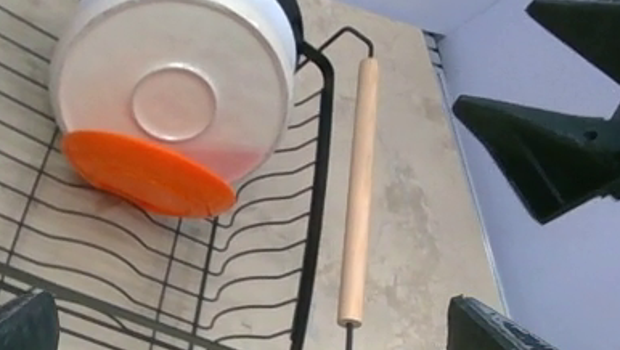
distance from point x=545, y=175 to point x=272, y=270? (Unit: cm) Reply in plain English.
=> approx 39.6 centimetres
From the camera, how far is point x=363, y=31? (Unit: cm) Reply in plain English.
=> Somewhere near 99.3 centimetres.
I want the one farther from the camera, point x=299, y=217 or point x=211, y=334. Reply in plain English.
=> My answer is point x=299, y=217.
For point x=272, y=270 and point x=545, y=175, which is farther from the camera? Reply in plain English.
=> Point x=272, y=270 is further away.
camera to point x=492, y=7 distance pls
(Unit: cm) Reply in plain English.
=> It's roughly 109.8 centimetres from the lens.
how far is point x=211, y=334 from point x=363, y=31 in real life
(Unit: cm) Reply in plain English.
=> roughly 52.7 centimetres
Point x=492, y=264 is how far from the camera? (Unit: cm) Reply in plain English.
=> That's 98.6 centimetres.
